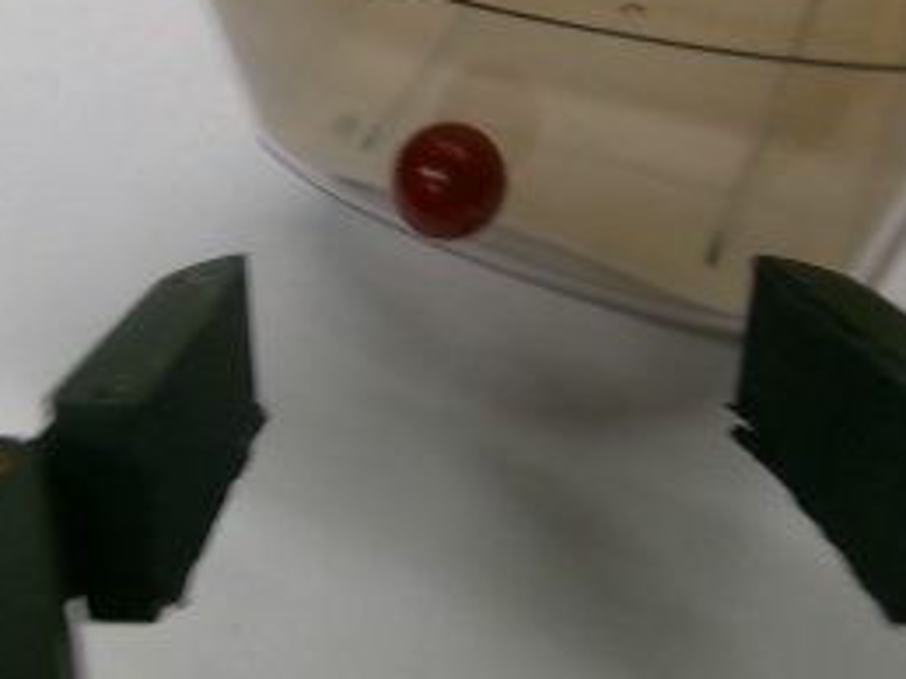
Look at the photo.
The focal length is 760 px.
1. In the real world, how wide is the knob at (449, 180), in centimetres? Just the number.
1.8
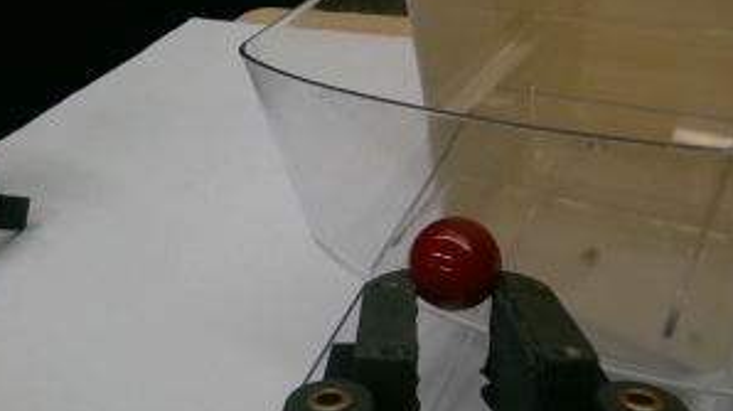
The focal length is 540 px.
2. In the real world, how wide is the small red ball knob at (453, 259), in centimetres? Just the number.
1.8
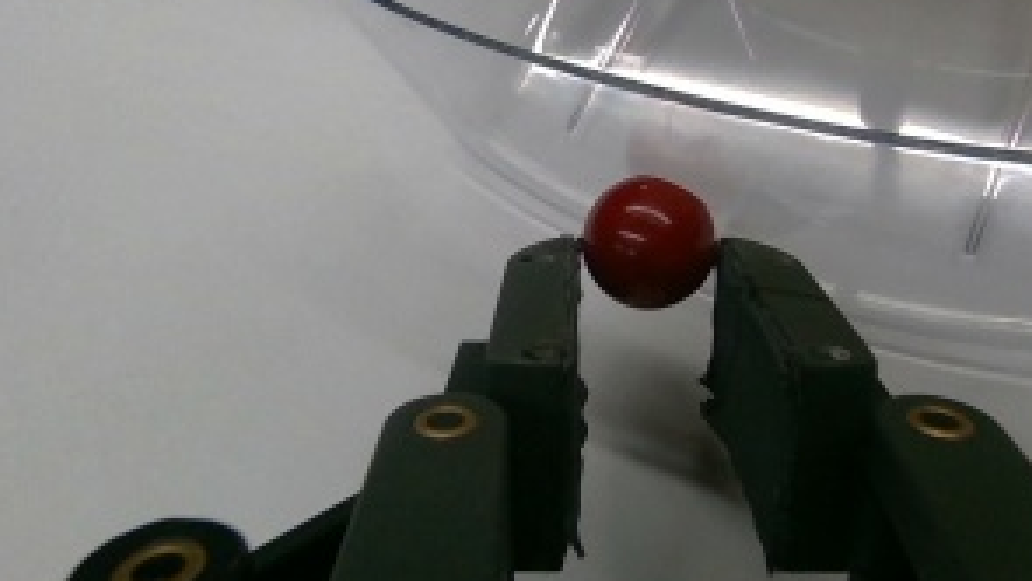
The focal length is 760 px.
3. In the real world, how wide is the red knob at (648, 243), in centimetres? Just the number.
1.7
